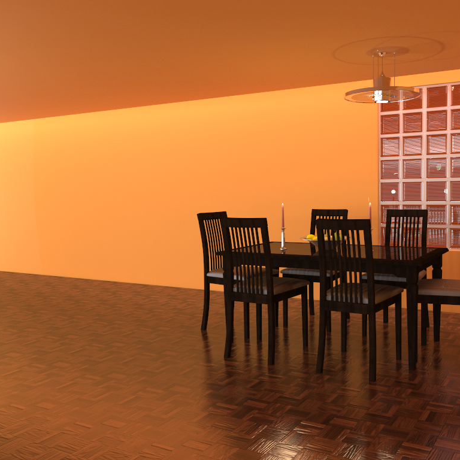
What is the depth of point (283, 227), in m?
3.307
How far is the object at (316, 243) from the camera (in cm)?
328.7
